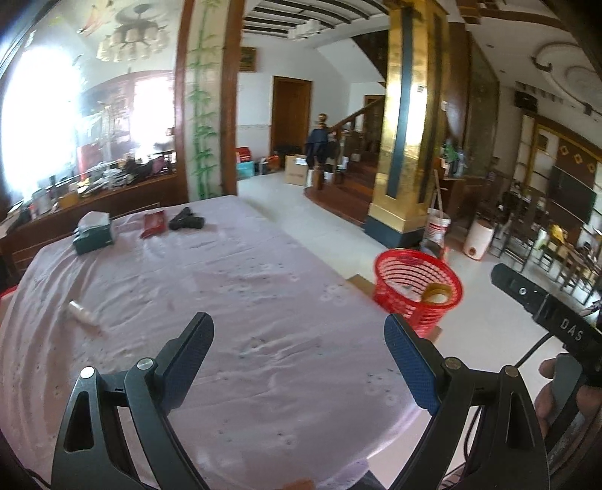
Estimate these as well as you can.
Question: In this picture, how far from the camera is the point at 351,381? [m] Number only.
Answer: 0.263

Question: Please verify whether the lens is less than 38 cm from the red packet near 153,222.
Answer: no

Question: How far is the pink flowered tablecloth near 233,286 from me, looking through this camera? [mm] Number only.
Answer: 428

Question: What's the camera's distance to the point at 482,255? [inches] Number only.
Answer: 81.5

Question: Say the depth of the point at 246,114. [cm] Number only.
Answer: 400.4

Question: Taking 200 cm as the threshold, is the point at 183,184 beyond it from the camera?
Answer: no

